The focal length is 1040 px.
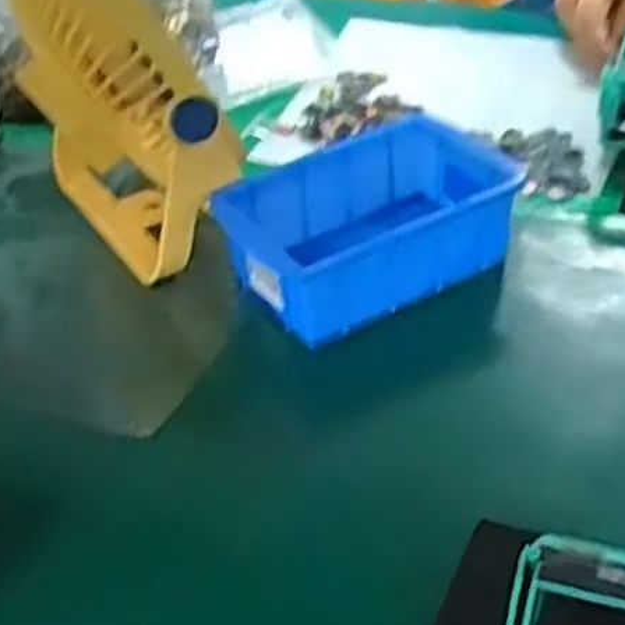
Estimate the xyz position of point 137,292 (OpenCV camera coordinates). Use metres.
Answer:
(-0.101, -0.012, 0.606)

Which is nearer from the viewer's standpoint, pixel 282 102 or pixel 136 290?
pixel 136 290

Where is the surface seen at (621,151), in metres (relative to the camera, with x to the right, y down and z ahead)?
(0.198, -0.103, 0.676)

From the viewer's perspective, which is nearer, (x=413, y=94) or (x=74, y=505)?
(x=74, y=505)

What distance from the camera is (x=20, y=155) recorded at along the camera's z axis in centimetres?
74.7

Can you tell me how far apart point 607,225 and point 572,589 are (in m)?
0.344

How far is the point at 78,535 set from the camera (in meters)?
0.451

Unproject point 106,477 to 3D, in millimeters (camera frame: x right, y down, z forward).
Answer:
(-94, 75, 473)

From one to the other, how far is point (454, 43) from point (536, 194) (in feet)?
0.869

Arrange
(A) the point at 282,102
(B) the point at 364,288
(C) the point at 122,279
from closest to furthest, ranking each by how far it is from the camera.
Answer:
(B) the point at 364,288 < (C) the point at 122,279 < (A) the point at 282,102

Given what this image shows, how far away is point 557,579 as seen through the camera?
318 mm

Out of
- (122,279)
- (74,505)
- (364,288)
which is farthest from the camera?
(122,279)

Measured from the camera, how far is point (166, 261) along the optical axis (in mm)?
579

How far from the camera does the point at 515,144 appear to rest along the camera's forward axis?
27.67 inches

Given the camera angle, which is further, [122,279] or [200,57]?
[200,57]

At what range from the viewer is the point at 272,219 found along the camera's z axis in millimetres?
586

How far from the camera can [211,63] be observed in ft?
2.783

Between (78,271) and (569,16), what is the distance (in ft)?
1.305

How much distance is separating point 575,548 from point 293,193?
309 mm

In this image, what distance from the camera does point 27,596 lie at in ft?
1.402

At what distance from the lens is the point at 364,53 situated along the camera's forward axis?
2.719 ft

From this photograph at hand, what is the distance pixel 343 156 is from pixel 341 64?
0.793ft

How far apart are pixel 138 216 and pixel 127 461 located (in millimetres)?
214
